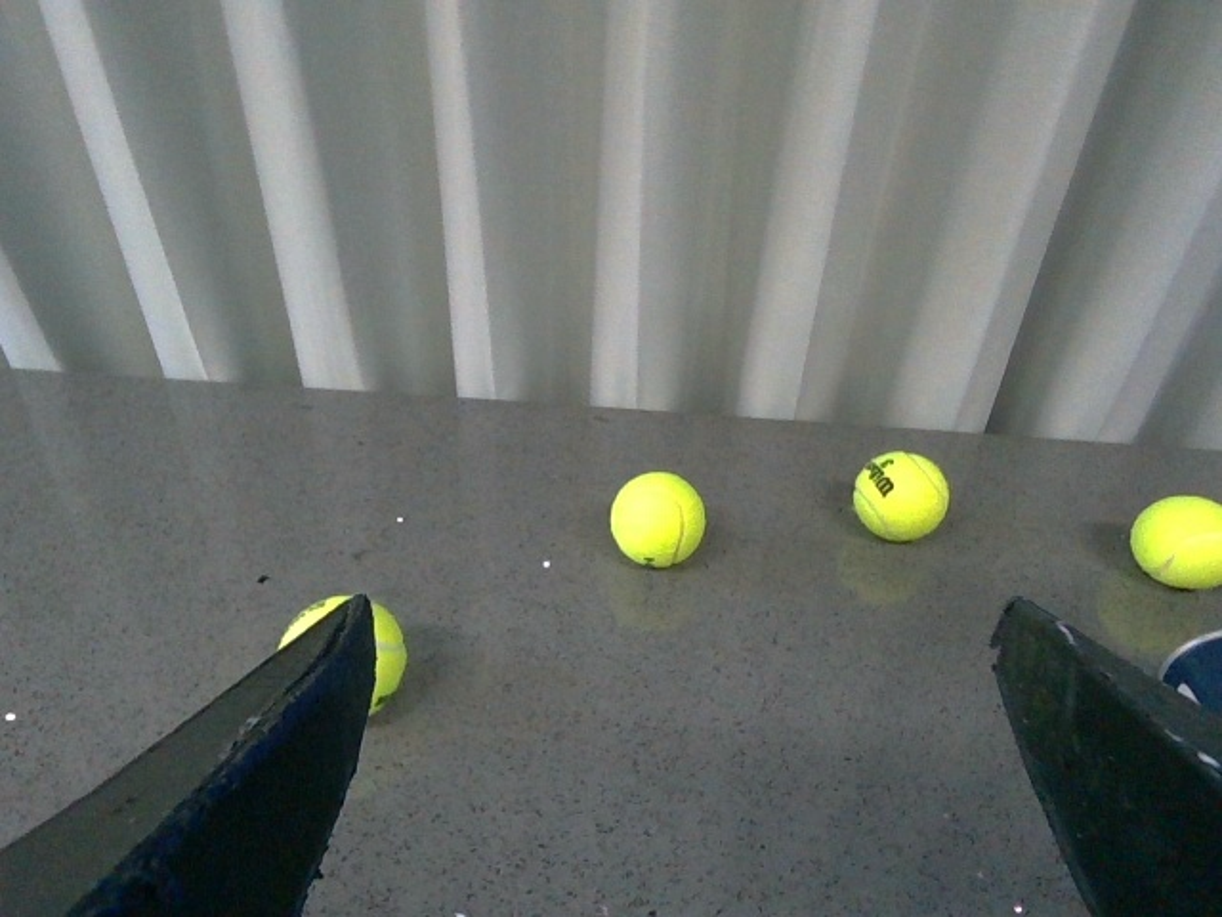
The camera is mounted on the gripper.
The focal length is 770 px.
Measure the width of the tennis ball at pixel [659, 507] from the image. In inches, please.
Approximately 2.6 inches.
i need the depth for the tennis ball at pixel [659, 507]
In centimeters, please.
Approximately 52.3 centimeters.
